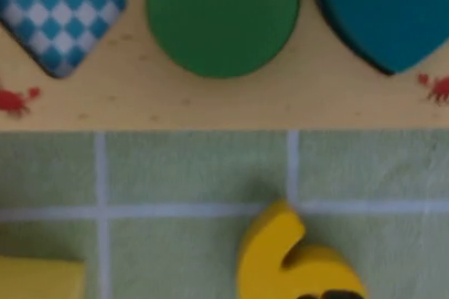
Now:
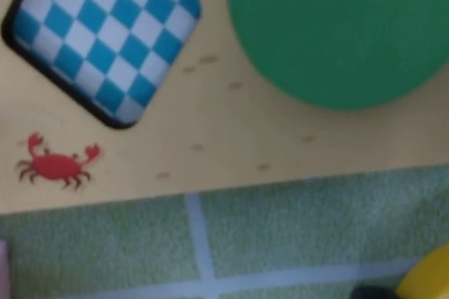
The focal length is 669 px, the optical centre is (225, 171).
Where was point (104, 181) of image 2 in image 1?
[38, 115]
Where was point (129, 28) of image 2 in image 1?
[74, 11]
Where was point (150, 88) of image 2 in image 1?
[81, 55]
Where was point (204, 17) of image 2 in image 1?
[128, 9]
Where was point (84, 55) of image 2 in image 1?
[39, 26]
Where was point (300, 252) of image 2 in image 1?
[172, 191]
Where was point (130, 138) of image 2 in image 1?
[63, 86]
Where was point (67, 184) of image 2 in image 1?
[10, 114]
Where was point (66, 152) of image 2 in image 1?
[14, 90]
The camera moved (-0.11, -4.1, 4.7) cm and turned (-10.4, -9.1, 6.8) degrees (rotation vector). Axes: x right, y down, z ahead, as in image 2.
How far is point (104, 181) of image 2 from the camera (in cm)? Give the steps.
In image 1: (38, 115)
Lens distortion: small
Without the rotation = (38, 115) rotated by (10.4, 9.1, -6.8) degrees = (132, 10)
Parallax in y = 10 - 181 = -171 px
Pixels from centre = 10 - 171 = -161 px
Depth = (focal length · move down - pixels from centre · move ahead) / parallax = (669 · (-4.1) - (-161) · 4.7) / (-171) = (-2742.9 - (-756.7)) / (-171) = -1986.2 / (-171) = 11.6 cm
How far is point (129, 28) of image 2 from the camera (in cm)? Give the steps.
In image 1: (74, 11)
Lens distortion: small
Without the rotation = (74, 11) rotated by (10.4, 9.1, -6.8) degrees = (151, -105)
Parallax in y = -105 - 28 = -133 px
Pixels from centre = -105 - 171 = -276 px
Depth = (focal length · move down - pixels from centre · move ahead) / parallax = (669 · (-4.1) - (-276) · 4.7) / (-133) = (-2742.9 - (-1297.2)) / (-133) = -1445.7 / (-133) = 10.9 cm
